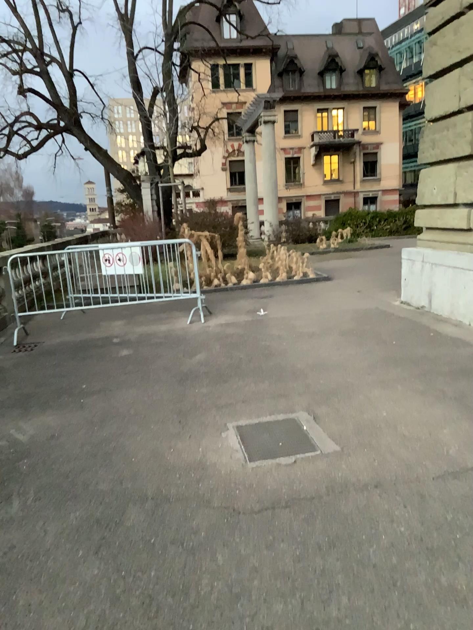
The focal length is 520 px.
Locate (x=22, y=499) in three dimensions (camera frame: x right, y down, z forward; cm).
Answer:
(-116, 105, 285)

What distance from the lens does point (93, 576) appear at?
7.11 ft

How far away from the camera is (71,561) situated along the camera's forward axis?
2279mm

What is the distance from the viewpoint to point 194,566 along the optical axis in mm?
2160

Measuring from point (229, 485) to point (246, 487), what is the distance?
0.33 ft

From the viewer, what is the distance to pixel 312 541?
225 cm

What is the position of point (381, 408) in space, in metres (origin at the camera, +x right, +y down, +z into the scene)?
(1.01, 0.69, 3.60)

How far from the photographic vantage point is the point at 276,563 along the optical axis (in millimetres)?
2133

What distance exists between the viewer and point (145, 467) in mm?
3080

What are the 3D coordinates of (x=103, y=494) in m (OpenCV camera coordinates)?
(-0.71, 1.01, 2.82)

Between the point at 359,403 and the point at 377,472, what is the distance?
1.00 meters

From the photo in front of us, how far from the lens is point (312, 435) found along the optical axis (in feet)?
10.8

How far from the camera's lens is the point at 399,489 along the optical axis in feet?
8.48

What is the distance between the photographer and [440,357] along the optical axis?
15.1ft

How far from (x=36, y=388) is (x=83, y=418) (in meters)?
1.07

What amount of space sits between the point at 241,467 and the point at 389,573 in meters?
1.10

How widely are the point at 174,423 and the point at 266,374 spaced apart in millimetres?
1169
